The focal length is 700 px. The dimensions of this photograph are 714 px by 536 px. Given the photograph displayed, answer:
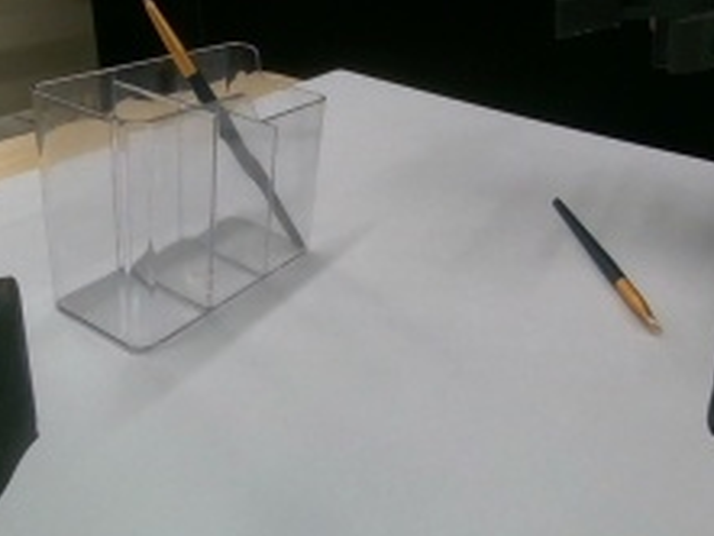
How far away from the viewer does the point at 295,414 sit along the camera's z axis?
0.270m

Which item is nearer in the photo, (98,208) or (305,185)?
(98,208)

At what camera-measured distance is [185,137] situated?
260 mm

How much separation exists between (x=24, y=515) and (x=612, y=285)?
1.009ft

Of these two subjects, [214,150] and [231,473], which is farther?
[214,150]

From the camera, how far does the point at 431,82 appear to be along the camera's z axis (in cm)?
106.9

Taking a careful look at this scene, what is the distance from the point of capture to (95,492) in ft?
0.735

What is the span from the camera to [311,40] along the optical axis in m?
1.191

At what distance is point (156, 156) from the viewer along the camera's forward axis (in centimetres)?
25.0

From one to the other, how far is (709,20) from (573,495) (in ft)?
0.685

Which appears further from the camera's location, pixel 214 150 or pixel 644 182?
pixel 644 182

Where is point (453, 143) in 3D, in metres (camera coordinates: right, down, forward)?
(0.075, -0.098, 0.560)

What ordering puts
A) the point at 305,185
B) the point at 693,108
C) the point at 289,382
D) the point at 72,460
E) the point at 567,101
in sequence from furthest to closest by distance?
1. the point at 567,101
2. the point at 693,108
3. the point at 305,185
4. the point at 289,382
5. the point at 72,460

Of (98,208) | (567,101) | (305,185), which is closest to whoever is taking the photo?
(98,208)

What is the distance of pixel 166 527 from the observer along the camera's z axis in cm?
21.6

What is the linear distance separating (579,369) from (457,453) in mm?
87

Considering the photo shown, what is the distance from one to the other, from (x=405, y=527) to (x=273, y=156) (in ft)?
0.549

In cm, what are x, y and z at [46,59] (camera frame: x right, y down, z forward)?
(-76.5, -51.4, 165.9)

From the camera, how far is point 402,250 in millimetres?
398

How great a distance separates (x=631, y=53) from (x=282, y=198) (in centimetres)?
69.4

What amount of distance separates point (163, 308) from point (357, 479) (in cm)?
10.7

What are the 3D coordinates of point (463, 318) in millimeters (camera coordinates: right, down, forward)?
(50, 24, 344)

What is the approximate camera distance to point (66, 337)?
0.951 ft
